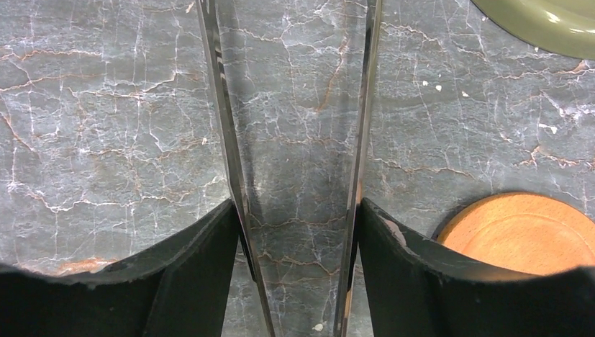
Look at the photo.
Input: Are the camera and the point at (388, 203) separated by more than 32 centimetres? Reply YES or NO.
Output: NO.
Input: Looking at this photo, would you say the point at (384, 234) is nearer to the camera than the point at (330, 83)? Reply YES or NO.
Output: YES.
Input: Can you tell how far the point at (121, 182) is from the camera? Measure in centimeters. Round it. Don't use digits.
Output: Sixteen centimetres.
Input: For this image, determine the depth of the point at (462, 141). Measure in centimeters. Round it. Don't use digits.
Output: Fifteen centimetres.
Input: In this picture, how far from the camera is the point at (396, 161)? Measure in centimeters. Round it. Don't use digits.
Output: Fifteen centimetres.
